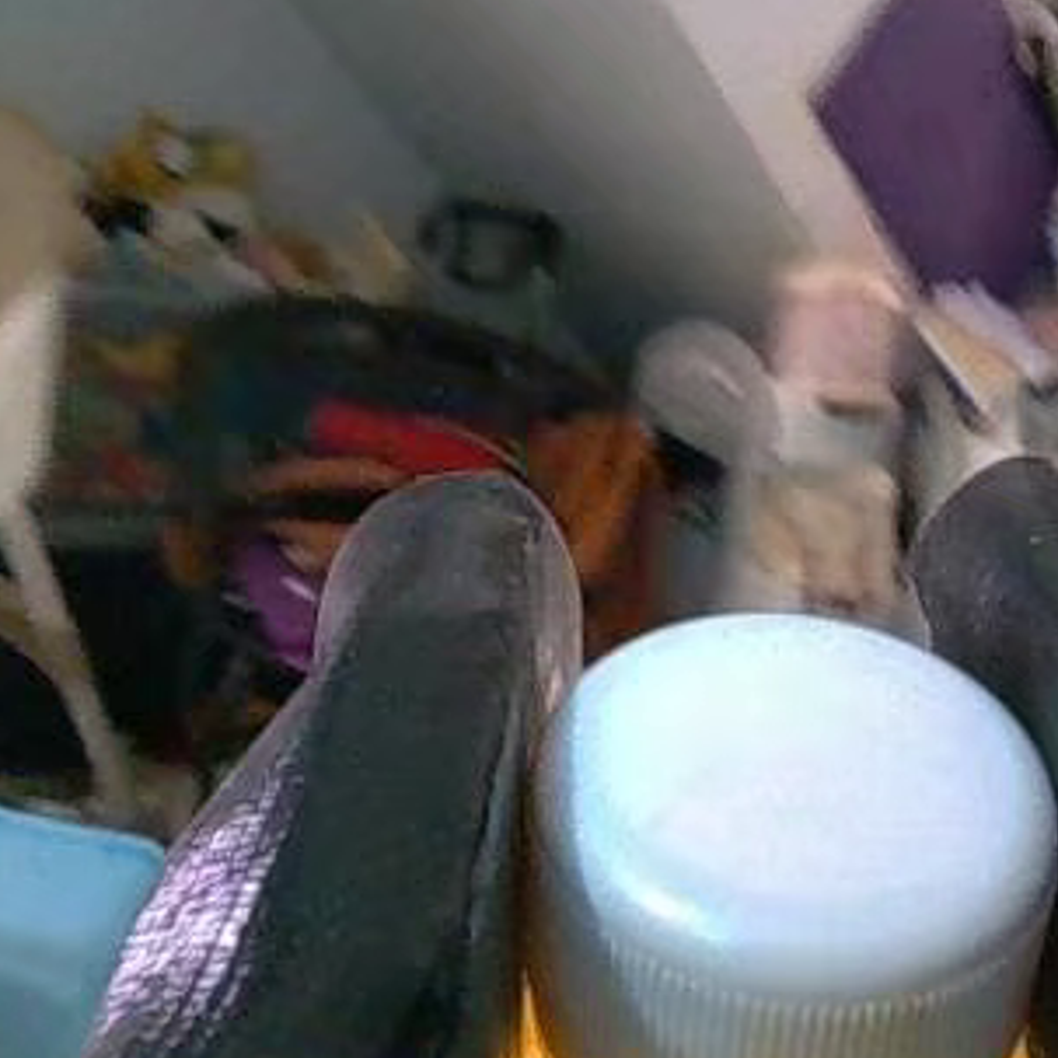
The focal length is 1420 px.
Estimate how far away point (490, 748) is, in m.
0.067
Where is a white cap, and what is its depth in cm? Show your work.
Position in the image: (790, 822)
Edges: (535, 904), (1045, 904)
Size in the image = 1045 - 535 = 510 px
True size ≈ 2.4 cm
Distance from the camera = focal length · true size / size in the image = 1420 · 2.4 / 510 = 6.7 cm
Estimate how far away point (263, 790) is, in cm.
6.1
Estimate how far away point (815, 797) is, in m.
0.070
